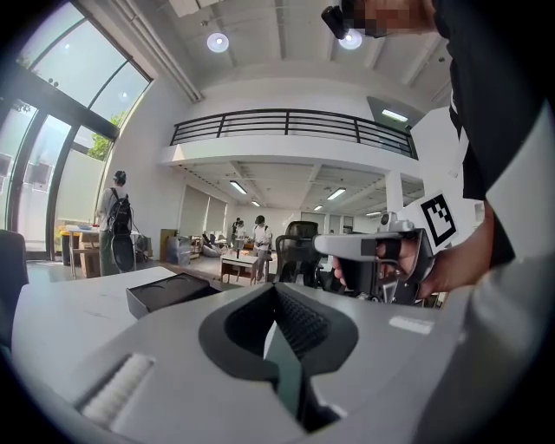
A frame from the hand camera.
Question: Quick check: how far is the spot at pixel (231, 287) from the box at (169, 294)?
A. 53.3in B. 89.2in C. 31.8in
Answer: B

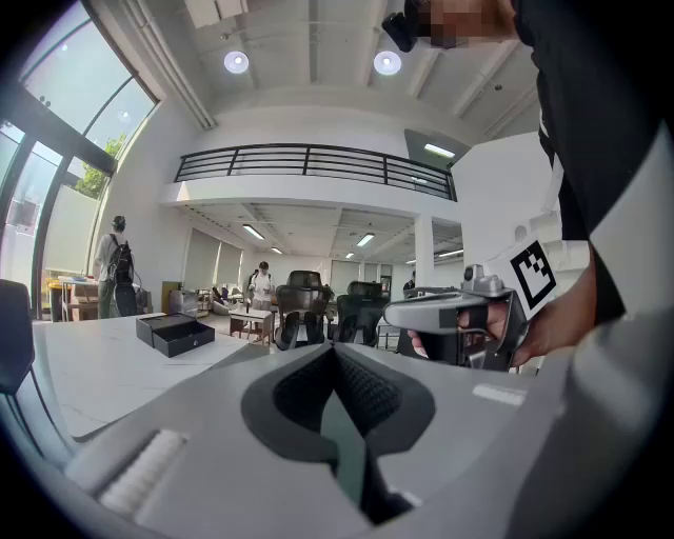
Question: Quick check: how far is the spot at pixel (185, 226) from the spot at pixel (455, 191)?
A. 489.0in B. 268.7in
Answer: B

